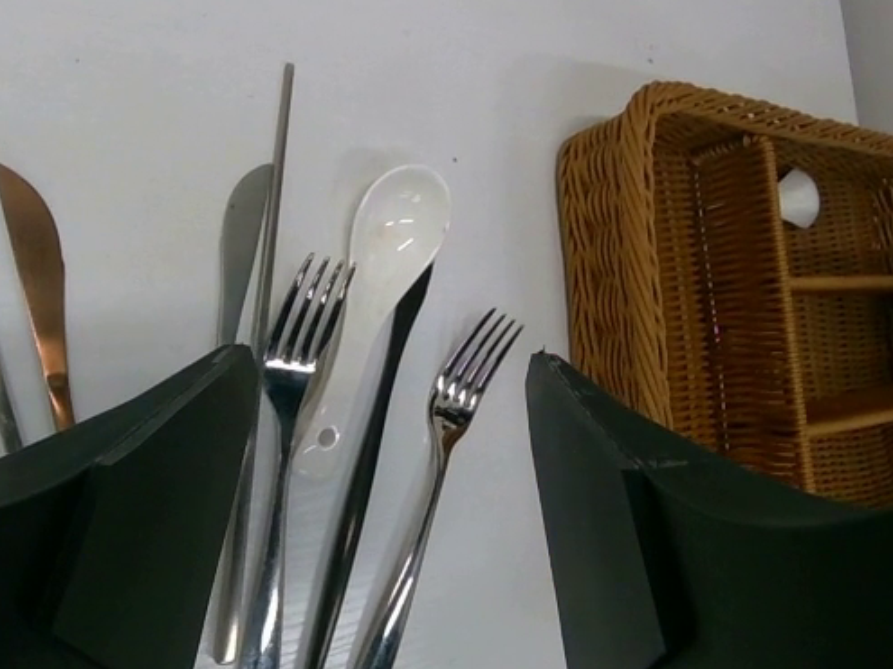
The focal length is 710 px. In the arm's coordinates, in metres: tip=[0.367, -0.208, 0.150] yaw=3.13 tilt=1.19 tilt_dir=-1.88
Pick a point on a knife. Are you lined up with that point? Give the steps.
Knife: pixel (35, 238)
Where the gripper would land if it went straight down: (178, 391)
Error right in the picture ≈ -0.053 m
Error up in the picture ≈ 0.047 m
Picture right, in the arm's axes = (cos(yaw), sin(yaw)) = (cos(3.13), sin(3.13)) = (-1.000, 0.012)
Picture up, in the arm's axes = (-sin(yaw), cos(yaw)) = (-0.012, -1.000)
Move = error right * picture right + error up * picture up = -0.053 * (-1.000, 0.012) + 0.047 * (-0.012, -1.000) = (0.052, -0.048) m
New position = tip + move = (0.367, -0.208) + (0.052, -0.048) = (0.419, -0.256) m
Distance to move = sqrt(0.052^2 + (-0.048)^2) = 0.071 m
Lined up (within 0.02 m)? 0.071 >= 0.02, so no
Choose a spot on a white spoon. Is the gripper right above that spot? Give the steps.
White spoon: pixel (403, 211)
Where the gripper would land if it went straight down: (178, 391)
Error right in the picture ≈ 0.084 m
Error up in the picture ≈ 0.079 m
Picture right, in the arm's axes = (cos(yaw), sin(yaw)) = (cos(3.13), sin(3.13)) = (-1.000, 0.012)
Picture up, in the arm's axes = (-sin(yaw), cos(yaw)) = (-0.012, -1.000)
Move = error right * picture right + error up * picture up = 0.084 * (-1.000, 0.012) + 0.079 * (-0.012, -1.000) = (-0.085, -0.078) m
New position = tip + move = (0.367, -0.208) + (-0.085, -0.078) = (0.282, -0.286) m
Distance to move = sqrt((-0.085)^2 + (-0.078)^2) = 0.115 m
Lined up (within 0.02 m)? 0.115 >= 0.02, so no
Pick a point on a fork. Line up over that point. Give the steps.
Fork: pixel (462, 379)
Where the gripper would land if it went straight down: (178, 391)
Error right in the picture ≈ 0.130 m
Error up in the picture ≈ 0.011 m
Picture right, in the arm's axes = (cos(yaw), sin(yaw)) = (cos(3.13), sin(3.13)) = (-1.000, 0.012)
Picture up, in the arm's axes = (-sin(yaw), cos(yaw)) = (-0.012, -1.000)
Move = error right * picture right + error up * picture up = 0.130 * (-1.000, 0.012) + 0.011 * (-0.012, -1.000) = (-0.130, -0.009) m
New position = tip + move = (0.367, -0.208) + (-0.130, -0.009) = (0.237, -0.217) m
Distance to move = sqrt((-0.130)^2 + (-0.009)^2) = 0.130 m
Lined up before the move (within 0.02 m)? 0.130 >= 0.02, so no
